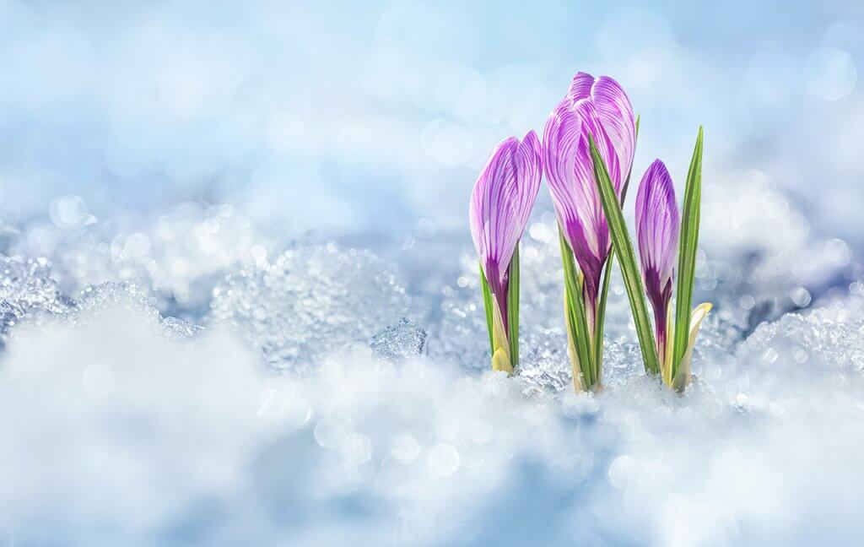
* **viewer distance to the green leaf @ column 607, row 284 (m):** 0.37
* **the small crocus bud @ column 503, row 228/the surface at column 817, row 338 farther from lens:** surface at column 817, row 338
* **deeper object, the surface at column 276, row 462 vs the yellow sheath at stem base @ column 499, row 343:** yellow sheath at stem base @ column 499, row 343
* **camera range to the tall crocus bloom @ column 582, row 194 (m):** 0.36
